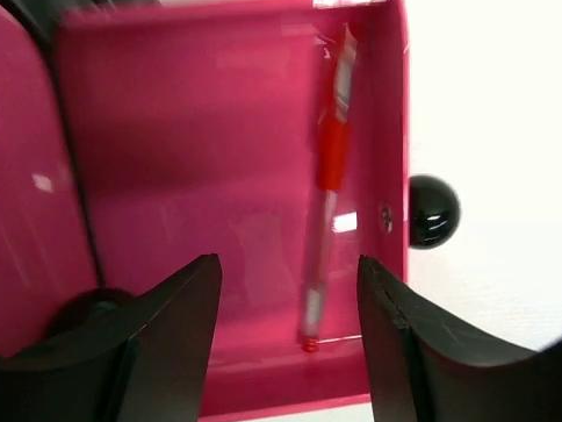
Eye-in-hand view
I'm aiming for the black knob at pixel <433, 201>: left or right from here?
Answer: right
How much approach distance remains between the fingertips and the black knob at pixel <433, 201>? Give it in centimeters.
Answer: 3.4
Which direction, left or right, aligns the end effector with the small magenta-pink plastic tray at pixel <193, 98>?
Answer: left
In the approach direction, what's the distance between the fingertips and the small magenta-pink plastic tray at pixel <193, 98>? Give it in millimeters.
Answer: 59
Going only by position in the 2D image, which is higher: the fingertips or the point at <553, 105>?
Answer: the point at <553, 105>
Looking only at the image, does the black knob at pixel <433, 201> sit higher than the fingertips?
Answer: yes
